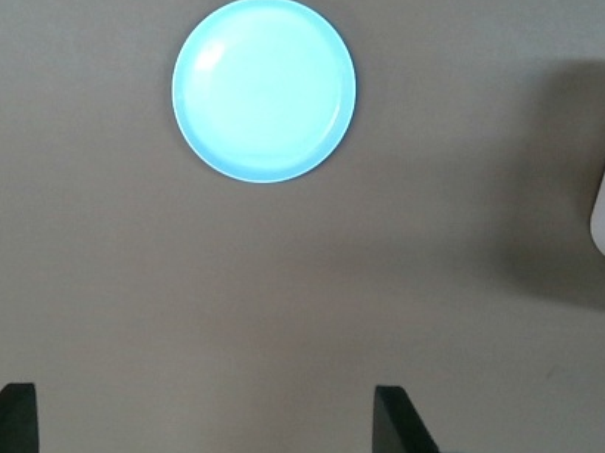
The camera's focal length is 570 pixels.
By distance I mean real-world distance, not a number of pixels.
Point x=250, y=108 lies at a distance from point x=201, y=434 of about 0.38 m.
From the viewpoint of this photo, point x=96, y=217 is 0.61 m away.
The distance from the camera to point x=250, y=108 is 0.58 m.
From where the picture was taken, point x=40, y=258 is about 0.62 m away.
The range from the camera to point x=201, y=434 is 0.68 m.
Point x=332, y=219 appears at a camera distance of 0.62 m.
